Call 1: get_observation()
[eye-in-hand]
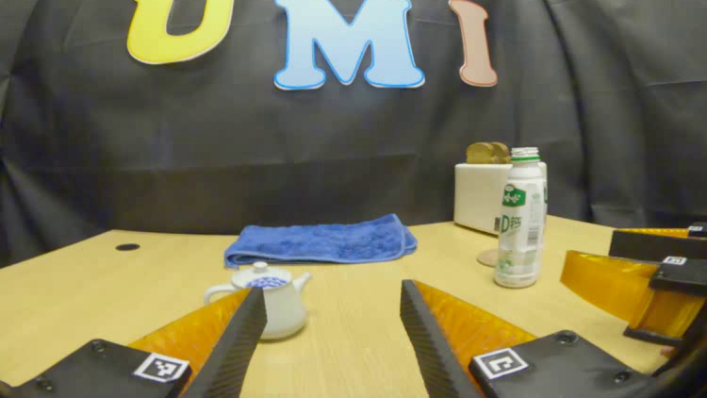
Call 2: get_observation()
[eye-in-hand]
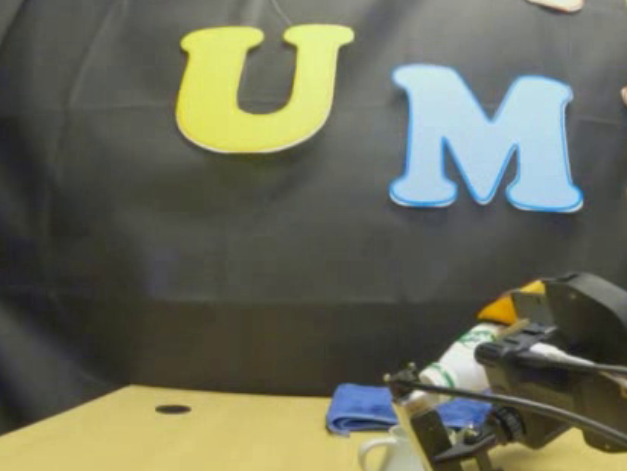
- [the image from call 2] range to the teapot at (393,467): 38.2 centimeters
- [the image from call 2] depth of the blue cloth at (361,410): 61.8 centimeters
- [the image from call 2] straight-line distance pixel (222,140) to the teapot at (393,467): 70.0 centimeters
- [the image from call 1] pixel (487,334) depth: 9.7 centimeters
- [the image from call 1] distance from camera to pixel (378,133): 68.6 centimeters
